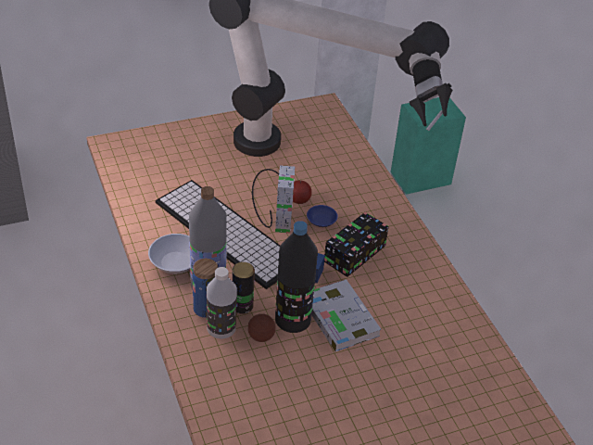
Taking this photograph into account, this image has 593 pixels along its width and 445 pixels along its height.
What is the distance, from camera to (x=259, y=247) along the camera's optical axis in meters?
2.467

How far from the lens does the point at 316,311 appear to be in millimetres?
2305

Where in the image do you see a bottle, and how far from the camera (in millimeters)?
[296,280], 2160 millimeters

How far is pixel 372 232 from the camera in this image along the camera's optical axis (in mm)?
2450

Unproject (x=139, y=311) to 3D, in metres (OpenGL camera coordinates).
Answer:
(-0.562, -0.320, -3.413)

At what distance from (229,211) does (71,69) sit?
2.238 m

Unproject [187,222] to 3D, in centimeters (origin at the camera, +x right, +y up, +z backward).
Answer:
(-28.8, 0.1, -252.6)

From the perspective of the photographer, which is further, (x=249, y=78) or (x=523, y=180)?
(x=523, y=180)

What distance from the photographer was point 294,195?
258.5 cm

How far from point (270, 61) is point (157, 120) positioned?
27.77 inches

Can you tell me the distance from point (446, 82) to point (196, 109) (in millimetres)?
1215

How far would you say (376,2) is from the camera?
3632 mm

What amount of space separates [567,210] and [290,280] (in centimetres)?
212.2

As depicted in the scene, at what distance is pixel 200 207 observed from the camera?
218.5 cm

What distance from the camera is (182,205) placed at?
2.568 metres

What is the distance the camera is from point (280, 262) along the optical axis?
7.081 ft

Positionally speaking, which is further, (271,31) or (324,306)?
(271,31)

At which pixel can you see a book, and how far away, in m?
(343, 316), 2.296 m

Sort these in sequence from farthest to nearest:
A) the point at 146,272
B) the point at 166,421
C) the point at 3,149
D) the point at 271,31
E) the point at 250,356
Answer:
the point at 271,31 → the point at 3,149 → the point at 166,421 → the point at 146,272 → the point at 250,356
